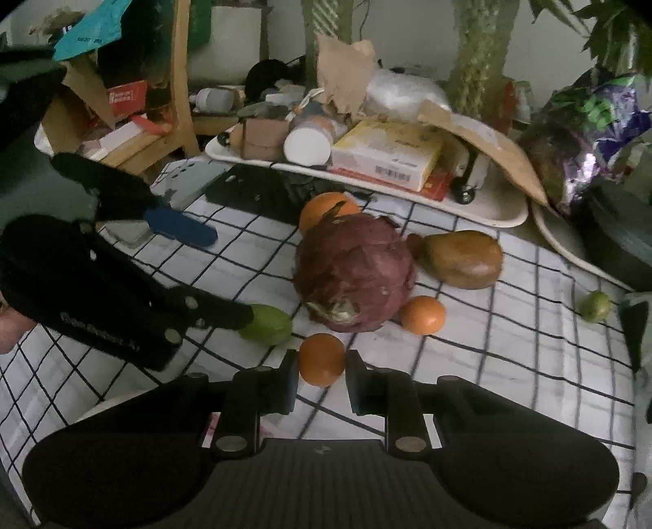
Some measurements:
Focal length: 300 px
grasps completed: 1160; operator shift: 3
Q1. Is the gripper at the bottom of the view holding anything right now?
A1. No, nothing is between its jaws.

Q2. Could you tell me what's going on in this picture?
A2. A gripper camera looks over a table with a checked cloth, where fruit and a round purple vegetable sit in front of a cluttered tray while another gripper reaches in from the left.

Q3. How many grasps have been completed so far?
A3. 1160 grasps have been completed.

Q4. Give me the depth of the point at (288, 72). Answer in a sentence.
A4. Along the camera's viewing axis, the point at (288, 72) is 654 mm out.

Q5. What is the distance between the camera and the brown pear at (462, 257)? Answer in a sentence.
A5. The camera sees the brown pear at (462, 257) at a depth of 214 mm.

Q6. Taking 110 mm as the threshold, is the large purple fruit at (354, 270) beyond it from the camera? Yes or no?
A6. Yes

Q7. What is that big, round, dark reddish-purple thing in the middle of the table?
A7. It looks like a purple cabbage or a similar round purple vegetable.

